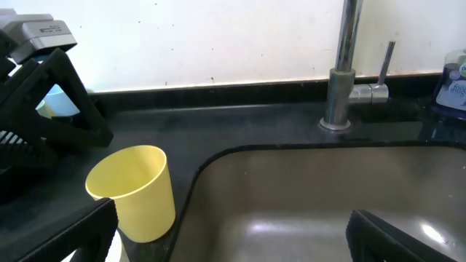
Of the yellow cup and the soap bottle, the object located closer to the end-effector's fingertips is the yellow cup.
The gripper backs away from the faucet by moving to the left.
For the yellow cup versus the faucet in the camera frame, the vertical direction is down.
